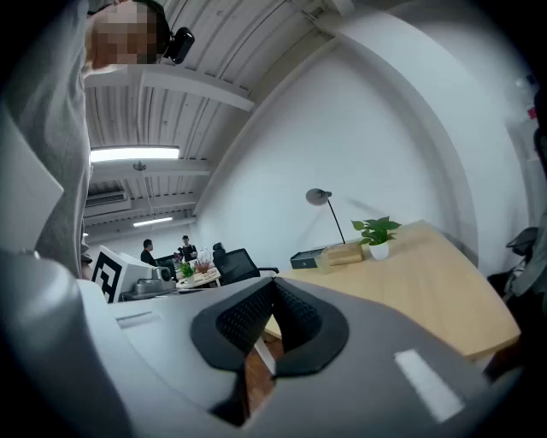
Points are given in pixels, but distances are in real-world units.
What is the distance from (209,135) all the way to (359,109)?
2.254 m

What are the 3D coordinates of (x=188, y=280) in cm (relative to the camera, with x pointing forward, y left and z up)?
(120.2, 96.5, -72.5)

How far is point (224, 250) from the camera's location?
2.920m

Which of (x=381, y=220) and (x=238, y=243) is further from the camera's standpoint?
(x=238, y=243)

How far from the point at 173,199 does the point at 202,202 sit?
91.0cm

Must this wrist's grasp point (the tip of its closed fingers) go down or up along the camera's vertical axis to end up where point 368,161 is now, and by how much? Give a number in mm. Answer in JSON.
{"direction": "up", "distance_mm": 479}

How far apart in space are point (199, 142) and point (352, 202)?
2.578 m

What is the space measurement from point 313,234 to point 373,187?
0.714 m

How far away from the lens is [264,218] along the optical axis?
1.768 metres

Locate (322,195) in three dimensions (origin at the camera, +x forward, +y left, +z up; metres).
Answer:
(0.834, -0.326, 0.136)

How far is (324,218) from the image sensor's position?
118.6cm

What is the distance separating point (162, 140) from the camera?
5.081ft

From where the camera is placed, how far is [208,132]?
1.854 m

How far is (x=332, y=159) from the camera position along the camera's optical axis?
103.4 centimetres

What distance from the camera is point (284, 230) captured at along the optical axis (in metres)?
1.555

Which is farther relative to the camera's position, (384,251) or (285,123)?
(285,123)

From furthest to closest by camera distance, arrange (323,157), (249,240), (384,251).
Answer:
(249,240)
(323,157)
(384,251)

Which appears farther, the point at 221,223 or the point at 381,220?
the point at 221,223

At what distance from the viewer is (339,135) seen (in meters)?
0.944

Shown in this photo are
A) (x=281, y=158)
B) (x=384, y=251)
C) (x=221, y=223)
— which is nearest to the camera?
(x=384, y=251)

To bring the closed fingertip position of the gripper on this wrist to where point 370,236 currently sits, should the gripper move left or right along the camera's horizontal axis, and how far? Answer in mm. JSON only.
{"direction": "right", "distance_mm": 462}

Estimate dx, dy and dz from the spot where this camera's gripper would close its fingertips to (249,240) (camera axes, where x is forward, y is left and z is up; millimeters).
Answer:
(2015, 418, -371)

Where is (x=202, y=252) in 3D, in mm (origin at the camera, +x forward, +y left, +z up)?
(1643, 1005, -524)

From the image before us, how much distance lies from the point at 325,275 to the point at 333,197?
0.735m

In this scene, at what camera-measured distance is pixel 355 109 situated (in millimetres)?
791

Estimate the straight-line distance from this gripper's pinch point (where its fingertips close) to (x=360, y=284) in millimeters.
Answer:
493

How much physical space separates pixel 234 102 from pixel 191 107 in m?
0.669
